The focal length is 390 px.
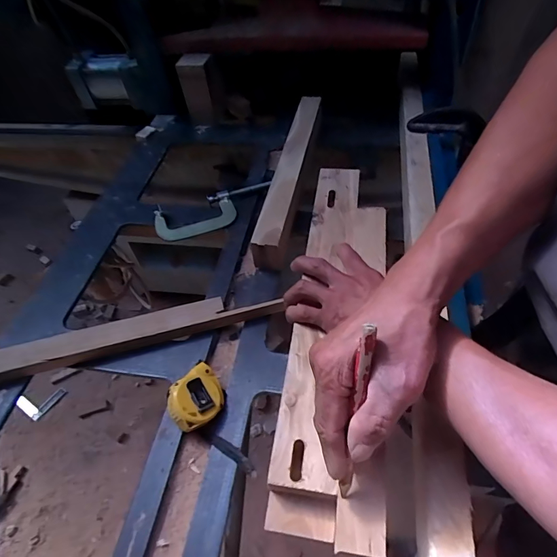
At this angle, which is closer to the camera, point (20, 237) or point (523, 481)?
point (523, 481)

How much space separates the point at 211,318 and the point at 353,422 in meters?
0.25

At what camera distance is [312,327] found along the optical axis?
405 millimetres

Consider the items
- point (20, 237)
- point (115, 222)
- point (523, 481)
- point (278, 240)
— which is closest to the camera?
point (523, 481)

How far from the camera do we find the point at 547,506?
0.653ft

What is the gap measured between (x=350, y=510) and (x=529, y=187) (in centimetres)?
27.6

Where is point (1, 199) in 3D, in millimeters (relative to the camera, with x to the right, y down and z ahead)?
(-1262, -361, 1763)

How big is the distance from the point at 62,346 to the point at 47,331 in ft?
0.23

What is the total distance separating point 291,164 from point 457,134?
0.27 metres

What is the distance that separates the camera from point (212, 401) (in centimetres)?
40.5

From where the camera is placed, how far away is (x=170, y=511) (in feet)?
1.22

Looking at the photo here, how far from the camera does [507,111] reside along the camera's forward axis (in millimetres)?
289

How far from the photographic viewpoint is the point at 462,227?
27.9 cm

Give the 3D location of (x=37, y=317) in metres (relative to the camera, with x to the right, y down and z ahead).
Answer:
(-0.329, 0.053, 0.528)

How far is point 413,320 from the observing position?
10.43 inches

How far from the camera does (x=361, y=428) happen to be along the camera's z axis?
0.26 metres

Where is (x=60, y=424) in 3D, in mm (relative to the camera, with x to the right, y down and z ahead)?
(-703, 473, 1248)

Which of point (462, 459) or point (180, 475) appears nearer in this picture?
point (462, 459)

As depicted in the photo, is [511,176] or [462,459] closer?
[511,176]

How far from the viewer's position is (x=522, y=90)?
0.938 feet

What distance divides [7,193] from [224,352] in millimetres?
1773

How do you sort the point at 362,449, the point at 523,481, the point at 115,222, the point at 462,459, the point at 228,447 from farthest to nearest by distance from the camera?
the point at 115,222
the point at 228,447
the point at 462,459
the point at 362,449
the point at 523,481

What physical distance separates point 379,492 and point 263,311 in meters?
0.24
